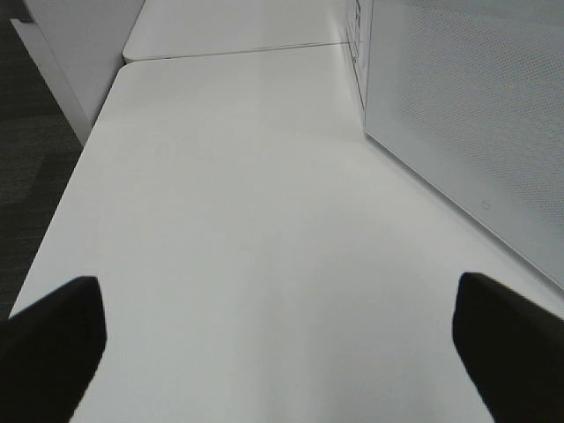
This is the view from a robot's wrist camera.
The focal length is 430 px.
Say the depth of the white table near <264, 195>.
484 millimetres
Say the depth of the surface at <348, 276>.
404 millimetres
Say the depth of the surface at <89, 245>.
461 millimetres
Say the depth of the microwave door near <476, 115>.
367 millimetres
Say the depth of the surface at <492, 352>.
104 millimetres
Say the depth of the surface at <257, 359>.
360 millimetres
